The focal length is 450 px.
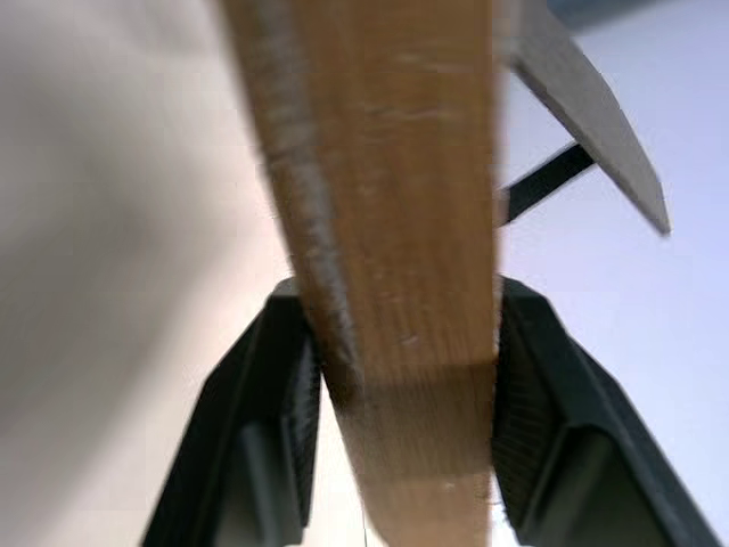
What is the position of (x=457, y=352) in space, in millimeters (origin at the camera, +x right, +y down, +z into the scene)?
(15, 12, 67)

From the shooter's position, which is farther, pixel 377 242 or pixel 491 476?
pixel 491 476

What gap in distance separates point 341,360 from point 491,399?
0.97 inches

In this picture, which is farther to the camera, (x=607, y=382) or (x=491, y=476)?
(x=491, y=476)

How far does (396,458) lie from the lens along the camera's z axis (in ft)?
0.268

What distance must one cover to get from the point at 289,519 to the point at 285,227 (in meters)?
0.042

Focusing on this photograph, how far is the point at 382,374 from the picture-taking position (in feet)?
0.228

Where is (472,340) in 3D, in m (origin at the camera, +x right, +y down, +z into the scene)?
(0.017, 0.010, 0.066)

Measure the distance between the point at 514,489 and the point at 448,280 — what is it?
0.111ft

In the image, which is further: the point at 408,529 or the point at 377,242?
the point at 408,529

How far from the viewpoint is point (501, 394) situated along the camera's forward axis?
0.070 meters

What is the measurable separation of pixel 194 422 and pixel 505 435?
0.047m

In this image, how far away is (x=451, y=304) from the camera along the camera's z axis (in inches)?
2.47

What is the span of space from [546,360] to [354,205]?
0.033 metres

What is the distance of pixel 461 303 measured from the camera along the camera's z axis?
63mm

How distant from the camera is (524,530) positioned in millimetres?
66

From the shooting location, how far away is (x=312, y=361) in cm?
6.9

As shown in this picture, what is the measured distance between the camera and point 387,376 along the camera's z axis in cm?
7.0

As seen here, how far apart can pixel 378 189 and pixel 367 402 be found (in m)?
0.035

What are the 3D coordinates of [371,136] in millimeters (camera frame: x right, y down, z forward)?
(2, -17, 55)

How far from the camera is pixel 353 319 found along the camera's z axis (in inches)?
2.55
